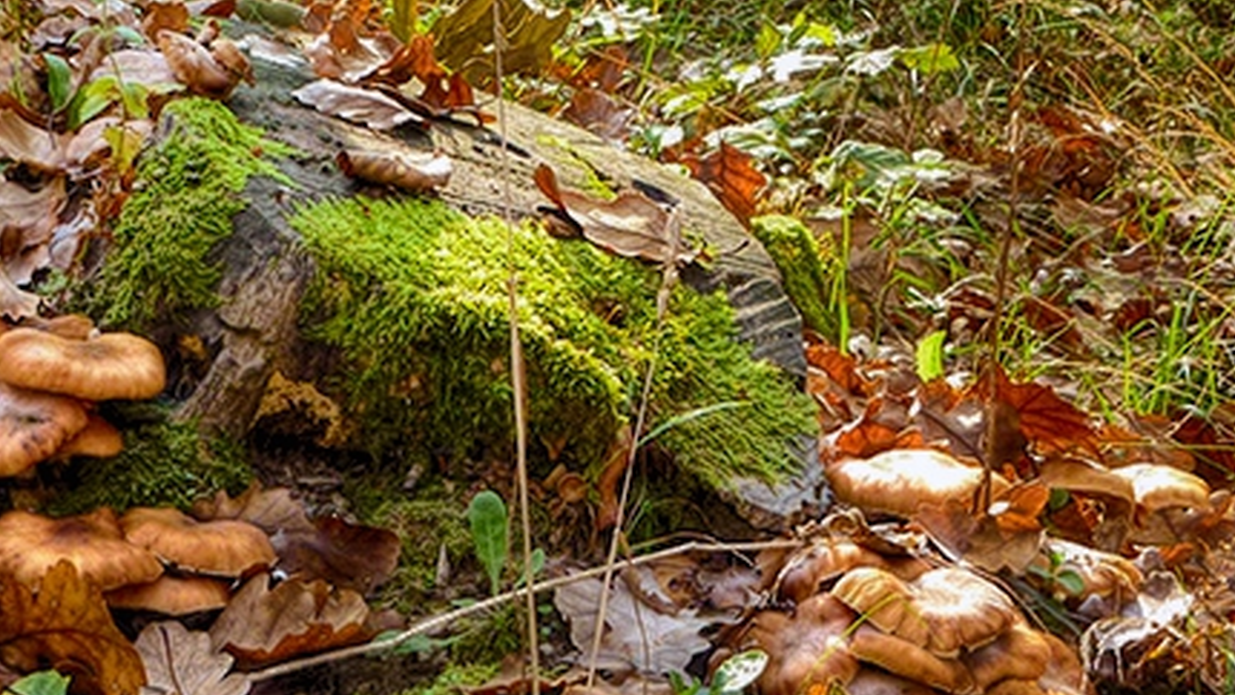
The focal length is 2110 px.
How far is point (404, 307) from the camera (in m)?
1.058
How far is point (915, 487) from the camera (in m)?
1.049
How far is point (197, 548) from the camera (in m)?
0.937
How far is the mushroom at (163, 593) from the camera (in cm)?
92.3
